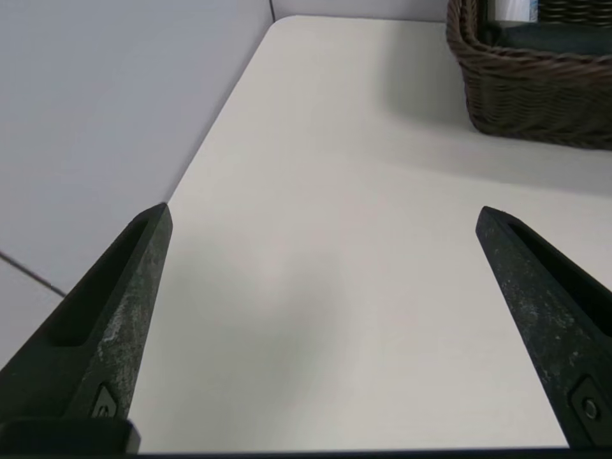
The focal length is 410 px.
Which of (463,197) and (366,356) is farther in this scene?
(463,197)

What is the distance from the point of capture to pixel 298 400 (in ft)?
0.856

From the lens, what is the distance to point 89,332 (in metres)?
0.075

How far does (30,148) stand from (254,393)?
202 mm

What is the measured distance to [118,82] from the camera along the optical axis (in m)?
0.286

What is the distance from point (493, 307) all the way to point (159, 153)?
0.286 metres

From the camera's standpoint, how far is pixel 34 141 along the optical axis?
23.3 centimetres

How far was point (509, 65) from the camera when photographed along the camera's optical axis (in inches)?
10.33

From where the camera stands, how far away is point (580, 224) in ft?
0.995

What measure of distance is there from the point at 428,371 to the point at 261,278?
0.438 ft

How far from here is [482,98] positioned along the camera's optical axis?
1.032ft

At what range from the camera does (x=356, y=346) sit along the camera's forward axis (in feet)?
0.904

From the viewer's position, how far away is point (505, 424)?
24.0 cm

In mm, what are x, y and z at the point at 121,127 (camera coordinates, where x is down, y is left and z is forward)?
(-75, 136, 298)

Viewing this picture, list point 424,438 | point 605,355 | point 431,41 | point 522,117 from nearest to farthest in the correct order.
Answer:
1. point 605,355
2. point 424,438
3. point 522,117
4. point 431,41

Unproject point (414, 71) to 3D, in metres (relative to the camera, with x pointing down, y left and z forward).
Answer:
(-0.160, -0.110, 0.418)

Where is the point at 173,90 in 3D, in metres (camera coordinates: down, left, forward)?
(-0.119, 0.113, 0.347)

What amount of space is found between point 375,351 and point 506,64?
0.665 feet

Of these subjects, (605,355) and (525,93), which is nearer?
(605,355)

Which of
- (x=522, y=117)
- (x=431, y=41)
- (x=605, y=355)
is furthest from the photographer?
(x=431, y=41)

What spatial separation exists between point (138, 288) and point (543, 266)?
0.093 m

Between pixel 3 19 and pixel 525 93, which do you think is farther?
pixel 525 93
